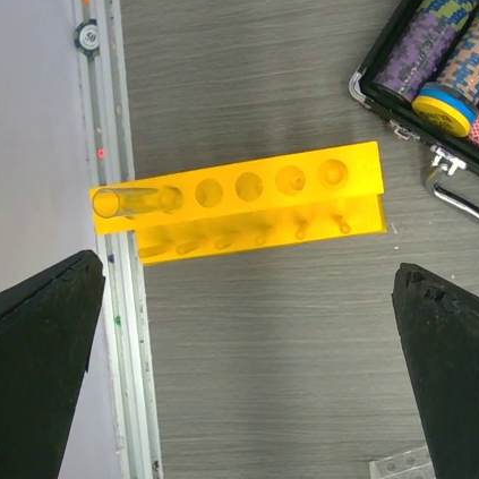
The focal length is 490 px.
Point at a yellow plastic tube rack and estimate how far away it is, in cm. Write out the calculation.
Pixel: (291, 198)
Edge pixels: (95, 226), (382, 185)
Apparent size = sqrt((382 - 95)^2 + (226 - 185)^2) = 290 px
True size: about 22.8 cm
Depth = focal length * true size / apparent size = 490 * 22.8 / 290 = 38.5 cm
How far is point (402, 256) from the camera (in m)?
0.45
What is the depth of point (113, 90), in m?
0.50
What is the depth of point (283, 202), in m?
0.37
